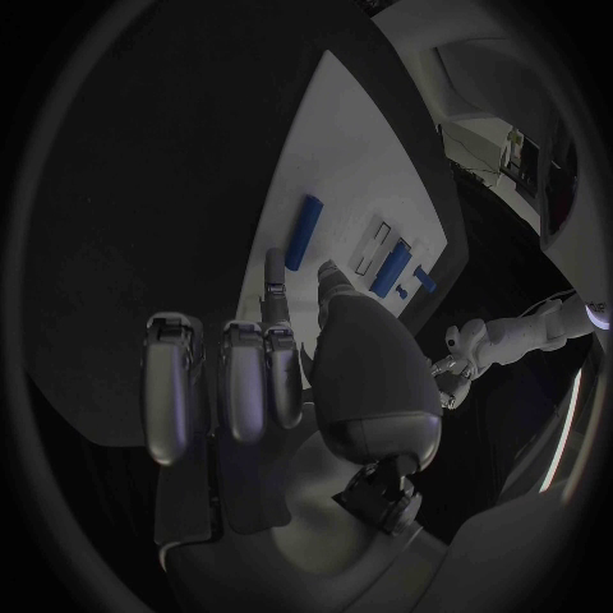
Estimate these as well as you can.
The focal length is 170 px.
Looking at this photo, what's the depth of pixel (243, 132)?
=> It's roughly 8.1 centimetres from the lens.
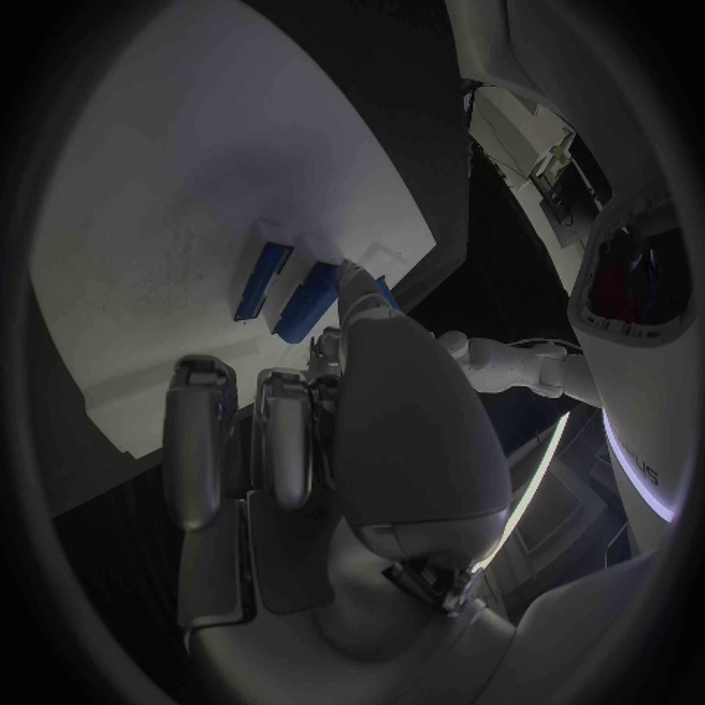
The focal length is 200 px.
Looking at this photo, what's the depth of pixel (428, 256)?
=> It's roughly 30.6 centimetres from the lens.
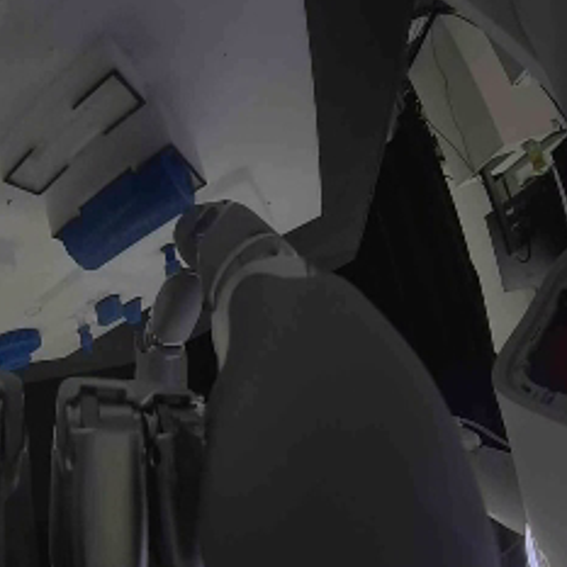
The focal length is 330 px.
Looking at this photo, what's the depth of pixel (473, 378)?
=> It's roughly 116.6 centimetres from the lens.
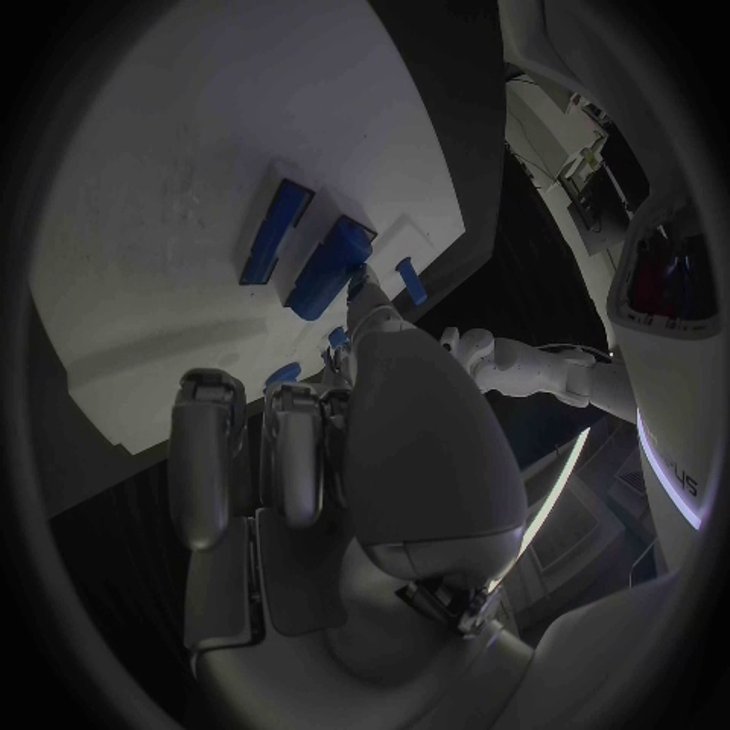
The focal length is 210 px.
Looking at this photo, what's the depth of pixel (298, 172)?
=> It's roughly 7.3 centimetres from the lens.
